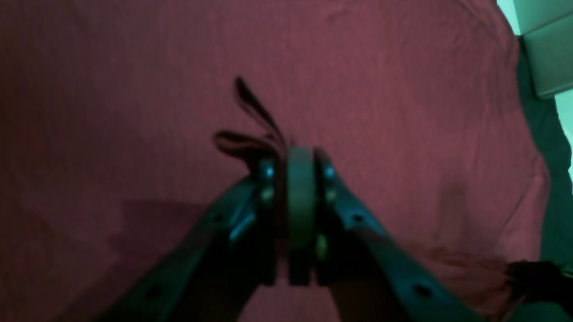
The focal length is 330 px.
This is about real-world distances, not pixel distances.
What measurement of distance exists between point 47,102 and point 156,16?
0.098m

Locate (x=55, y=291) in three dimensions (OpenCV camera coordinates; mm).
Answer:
(-130, 74, 178)

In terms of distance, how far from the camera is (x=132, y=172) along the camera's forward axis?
0.694 feet

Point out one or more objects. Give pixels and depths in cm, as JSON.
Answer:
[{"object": "T-shirt", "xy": [83, 116], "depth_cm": 20.7}]

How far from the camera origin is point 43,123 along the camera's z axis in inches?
7.71

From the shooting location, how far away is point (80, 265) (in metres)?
0.186

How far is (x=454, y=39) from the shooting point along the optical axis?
1.446 ft

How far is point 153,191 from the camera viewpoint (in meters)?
0.214

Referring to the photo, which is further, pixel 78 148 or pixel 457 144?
pixel 457 144

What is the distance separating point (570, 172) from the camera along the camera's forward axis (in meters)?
0.537

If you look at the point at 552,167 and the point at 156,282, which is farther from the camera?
the point at 552,167

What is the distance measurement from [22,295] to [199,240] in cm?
16.3

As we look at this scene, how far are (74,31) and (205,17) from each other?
0.306ft

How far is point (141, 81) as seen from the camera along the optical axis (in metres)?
0.229

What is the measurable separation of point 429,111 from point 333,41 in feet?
0.471

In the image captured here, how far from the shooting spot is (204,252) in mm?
73

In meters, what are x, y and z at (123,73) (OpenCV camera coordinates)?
(-0.110, -0.059, 0.226)
